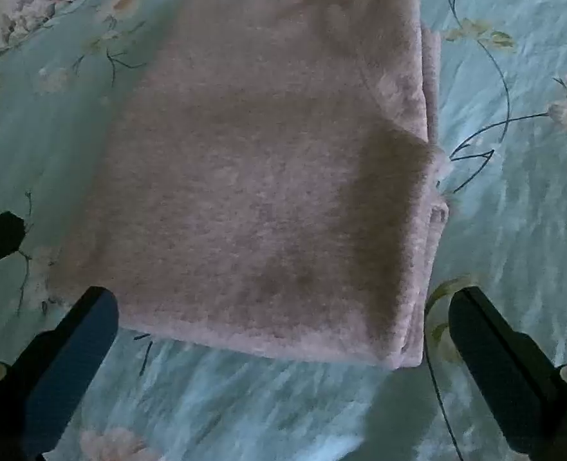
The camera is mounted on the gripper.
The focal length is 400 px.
From the viewpoint of this photo, the point at x=19, y=151 is 33.4 cm away.
The distance from the camera to the point at x=417, y=46 is 24.0 cm.
Comparing the point at x=177, y=320 with the point at x=500, y=93, the object at greater depth is the point at x=500, y=93.
The point at x=525, y=93 and the point at x=22, y=95 differ in depth, and the closer of them is the point at x=525, y=93.
Judging by eye, the point at x=89, y=440 is 19.5 cm from the camera.
Straight-line distance, the point at x=19, y=151 to the point at x=525, y=93: 48.3 cm.
